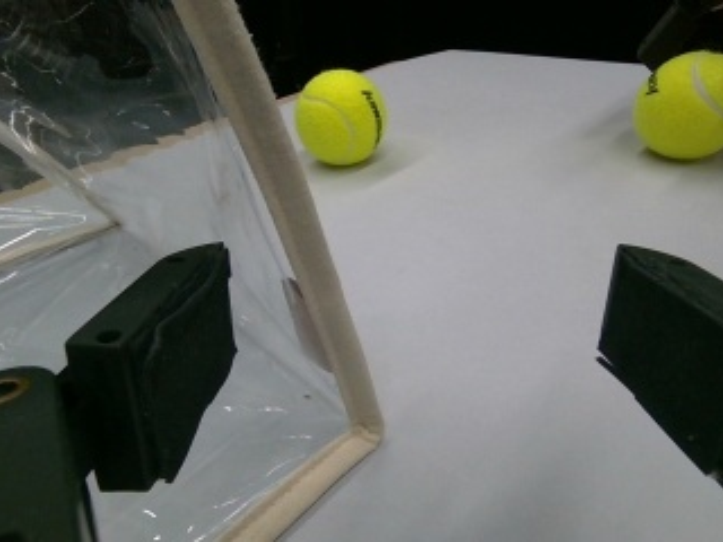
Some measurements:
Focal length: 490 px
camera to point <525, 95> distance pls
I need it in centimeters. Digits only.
48.5
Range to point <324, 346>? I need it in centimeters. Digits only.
14.9
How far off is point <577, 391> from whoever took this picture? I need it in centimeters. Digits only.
17.6
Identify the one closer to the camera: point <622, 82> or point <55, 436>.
point <55, 436>
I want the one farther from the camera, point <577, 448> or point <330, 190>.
point <330, 190>
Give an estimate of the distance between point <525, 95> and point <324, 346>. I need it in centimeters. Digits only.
42.9
